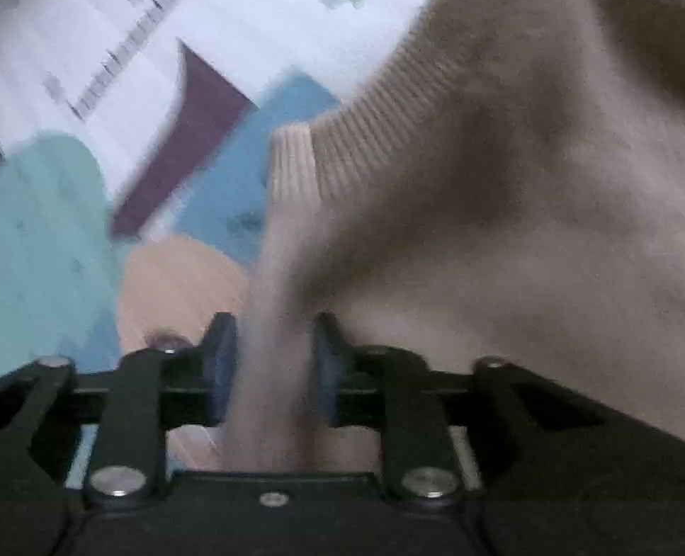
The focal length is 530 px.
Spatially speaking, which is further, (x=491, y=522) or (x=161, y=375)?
(x=161, y=375)

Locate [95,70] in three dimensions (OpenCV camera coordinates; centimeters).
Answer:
(-17.8, -14.9, 33.2)

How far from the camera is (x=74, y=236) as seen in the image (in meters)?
0.312

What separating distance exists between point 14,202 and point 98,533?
0.378m

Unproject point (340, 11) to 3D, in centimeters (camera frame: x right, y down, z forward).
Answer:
(0.2, -14.4, 26.1)

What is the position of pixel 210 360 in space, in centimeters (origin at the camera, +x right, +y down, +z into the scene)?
(-2.6, 1.7, 10.3)

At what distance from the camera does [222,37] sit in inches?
11.39

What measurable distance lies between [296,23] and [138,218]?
0.146 metres

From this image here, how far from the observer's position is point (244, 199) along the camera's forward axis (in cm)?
26.6

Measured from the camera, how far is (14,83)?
14.82 inches

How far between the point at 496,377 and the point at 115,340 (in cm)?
25.1

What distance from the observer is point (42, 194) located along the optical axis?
332 mm

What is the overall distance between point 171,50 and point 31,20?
0.217 metres

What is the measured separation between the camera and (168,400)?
0.294ft

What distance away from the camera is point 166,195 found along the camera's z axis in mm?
286

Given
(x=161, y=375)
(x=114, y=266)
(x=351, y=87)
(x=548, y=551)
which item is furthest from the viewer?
(x=114, y=266)

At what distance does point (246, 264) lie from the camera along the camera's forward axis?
25.9cm

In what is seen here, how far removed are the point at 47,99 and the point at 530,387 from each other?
404mm

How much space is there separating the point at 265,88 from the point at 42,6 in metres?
0.298

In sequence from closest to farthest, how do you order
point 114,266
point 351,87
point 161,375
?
point 161,375, point 351,87, point 114,266

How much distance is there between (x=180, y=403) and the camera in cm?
9.1

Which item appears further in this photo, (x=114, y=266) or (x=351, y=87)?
(x=114, y=266)

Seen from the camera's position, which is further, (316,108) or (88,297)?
(88,297)
